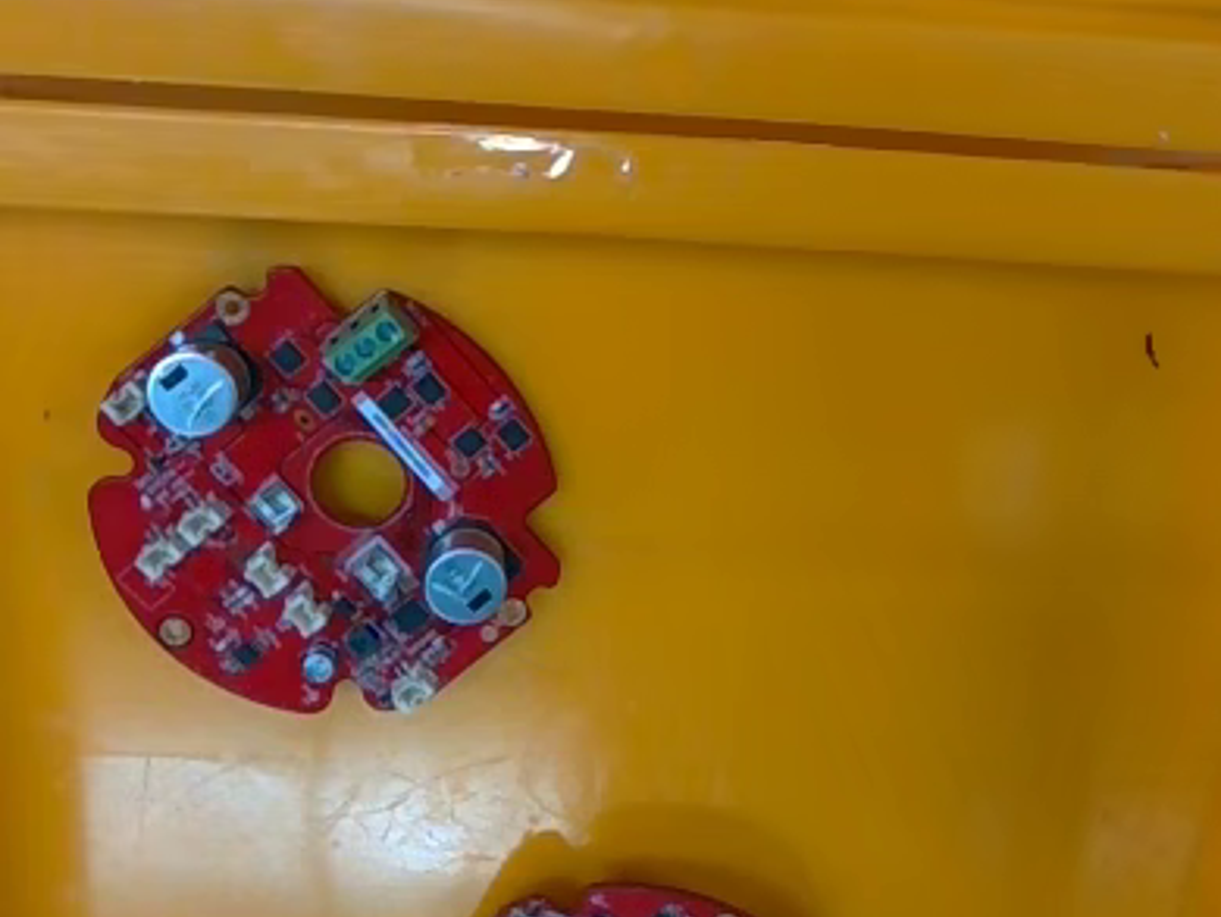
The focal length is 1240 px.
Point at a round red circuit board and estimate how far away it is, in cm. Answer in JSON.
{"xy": [236, 558], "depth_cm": 25.2}
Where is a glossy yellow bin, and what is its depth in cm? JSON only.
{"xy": [1003, 302], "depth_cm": 25.1}
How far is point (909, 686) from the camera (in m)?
0.28
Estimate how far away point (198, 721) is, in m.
0.28
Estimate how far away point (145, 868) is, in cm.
29.4
